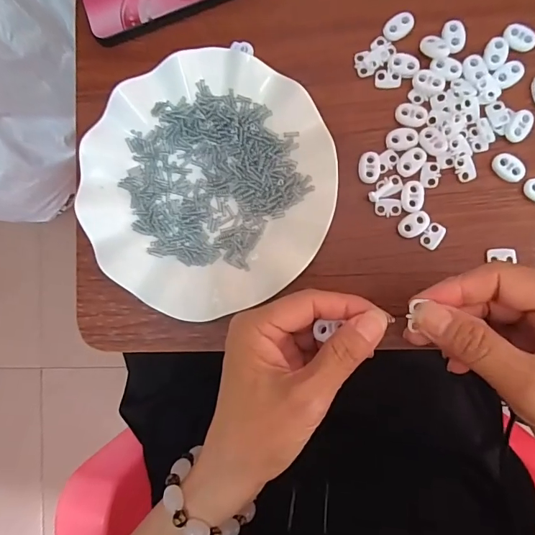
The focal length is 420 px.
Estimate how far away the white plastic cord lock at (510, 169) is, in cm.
29.4
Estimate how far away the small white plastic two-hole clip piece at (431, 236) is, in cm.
30.0
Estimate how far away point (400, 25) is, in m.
0.30
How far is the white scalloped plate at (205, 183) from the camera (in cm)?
30.9
